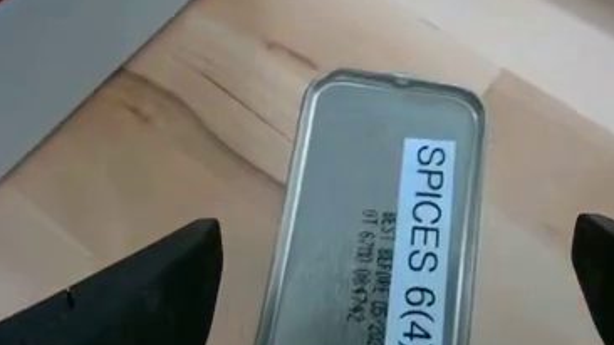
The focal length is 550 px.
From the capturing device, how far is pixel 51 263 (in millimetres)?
186

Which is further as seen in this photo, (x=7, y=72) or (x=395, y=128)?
(x=7, y=72)

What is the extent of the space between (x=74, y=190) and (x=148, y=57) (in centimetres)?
5.3

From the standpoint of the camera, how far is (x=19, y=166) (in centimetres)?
19.7

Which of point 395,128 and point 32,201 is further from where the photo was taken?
point 32,201

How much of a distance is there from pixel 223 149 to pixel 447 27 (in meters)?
0.089

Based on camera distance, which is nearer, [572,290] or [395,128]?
[395,128]

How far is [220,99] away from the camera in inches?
7.60

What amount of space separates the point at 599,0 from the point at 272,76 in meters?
0.120

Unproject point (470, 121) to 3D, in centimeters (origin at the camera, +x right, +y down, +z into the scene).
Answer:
(2.9, -0.9, 9.4)

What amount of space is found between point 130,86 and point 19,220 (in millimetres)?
58

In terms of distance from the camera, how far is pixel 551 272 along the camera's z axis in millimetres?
161

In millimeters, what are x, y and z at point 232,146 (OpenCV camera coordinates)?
(-25, -9, 188)

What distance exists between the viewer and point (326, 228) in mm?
93

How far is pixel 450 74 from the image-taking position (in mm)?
183

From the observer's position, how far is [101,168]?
0.193m

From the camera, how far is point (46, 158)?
0.645ft
